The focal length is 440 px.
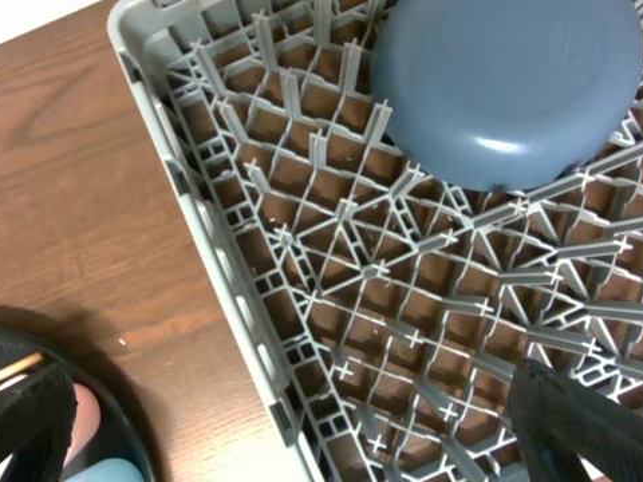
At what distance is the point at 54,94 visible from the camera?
412 mm

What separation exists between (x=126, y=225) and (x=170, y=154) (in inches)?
5.05

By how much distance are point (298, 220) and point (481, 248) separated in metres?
0.163

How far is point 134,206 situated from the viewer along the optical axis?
0.403 metres

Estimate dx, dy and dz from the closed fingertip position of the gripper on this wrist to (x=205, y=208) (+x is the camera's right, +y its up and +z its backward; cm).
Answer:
(-8.2, 6.0, -23.6)

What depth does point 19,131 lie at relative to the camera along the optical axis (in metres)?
0.408

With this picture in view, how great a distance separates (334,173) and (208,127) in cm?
12.5

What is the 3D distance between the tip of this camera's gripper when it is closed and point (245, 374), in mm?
314

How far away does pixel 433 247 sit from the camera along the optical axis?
1.263ft

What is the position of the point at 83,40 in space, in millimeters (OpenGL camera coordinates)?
(-241, 203, -418)

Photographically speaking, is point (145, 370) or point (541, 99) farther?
point (145, 370)

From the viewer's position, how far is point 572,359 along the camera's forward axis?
38.1cm

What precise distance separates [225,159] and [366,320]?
193 mm

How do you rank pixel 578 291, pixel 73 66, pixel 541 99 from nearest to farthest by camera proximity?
pixel 541 99
pixel 578 291
pixel 73 66

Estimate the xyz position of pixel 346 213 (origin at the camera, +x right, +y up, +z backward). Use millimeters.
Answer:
(21, 24, -383)

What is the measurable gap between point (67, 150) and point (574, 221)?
47.2cm

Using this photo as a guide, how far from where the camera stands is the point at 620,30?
0.312 m

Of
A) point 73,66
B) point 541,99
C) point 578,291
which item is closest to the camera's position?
point 541,99

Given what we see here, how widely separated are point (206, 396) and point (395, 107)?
29.7cm

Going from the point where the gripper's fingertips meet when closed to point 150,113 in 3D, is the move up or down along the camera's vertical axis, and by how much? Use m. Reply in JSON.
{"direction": "up", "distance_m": 0.128}

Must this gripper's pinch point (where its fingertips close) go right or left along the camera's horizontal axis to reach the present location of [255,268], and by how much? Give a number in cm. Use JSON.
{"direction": "left", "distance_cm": 5.2}

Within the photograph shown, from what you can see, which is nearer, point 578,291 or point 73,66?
point 578,291

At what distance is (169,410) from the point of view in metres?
0.386

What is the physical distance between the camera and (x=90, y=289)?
1.296 feet

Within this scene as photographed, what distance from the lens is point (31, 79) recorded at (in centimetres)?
41.4

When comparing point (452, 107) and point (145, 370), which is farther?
point (145, 370)

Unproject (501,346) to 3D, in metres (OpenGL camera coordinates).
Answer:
(0.154, -0.091, -0.387)
